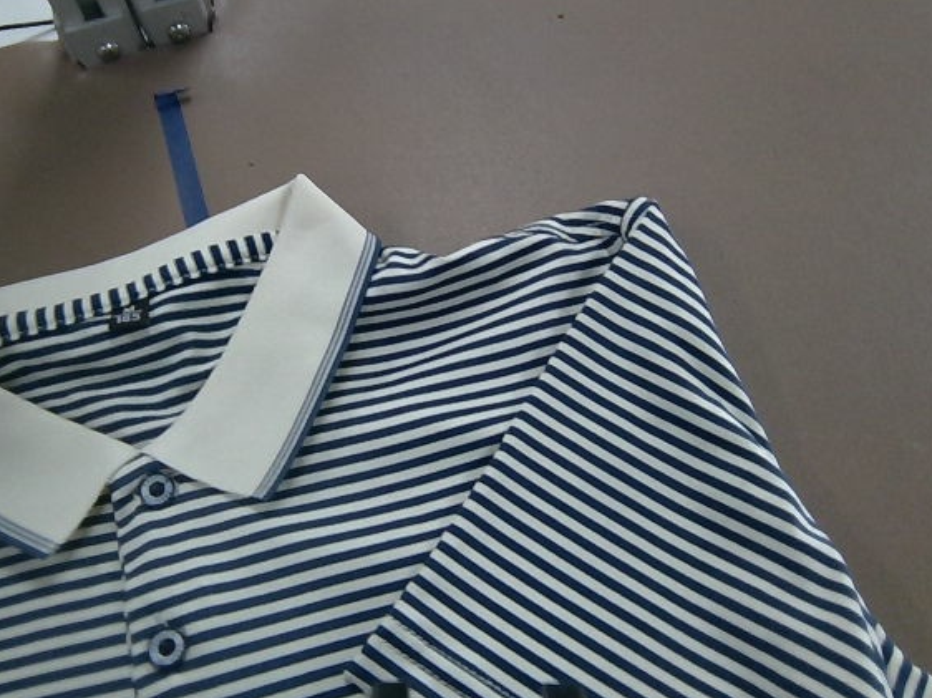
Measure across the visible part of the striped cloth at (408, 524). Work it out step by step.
Physical span ≈ 14.6 cm
Endpoints: (407, 248), (409, 684)
Apparent span = sqrt((409 - 407)^2 + (684 - 248)^2) = 436 px
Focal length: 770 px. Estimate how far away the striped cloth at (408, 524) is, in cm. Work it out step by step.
Depth = focal length * physical span / apparent span = 770 * 14.6 / 436 = 25.8 cm
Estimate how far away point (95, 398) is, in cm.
27.7
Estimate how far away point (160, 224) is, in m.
0.316
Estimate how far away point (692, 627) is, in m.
0.222
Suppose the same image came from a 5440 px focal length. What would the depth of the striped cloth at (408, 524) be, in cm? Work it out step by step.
Depth = focal length * physical span / apparent span = 5440 * 14.6 / 436 = 182.2 cm
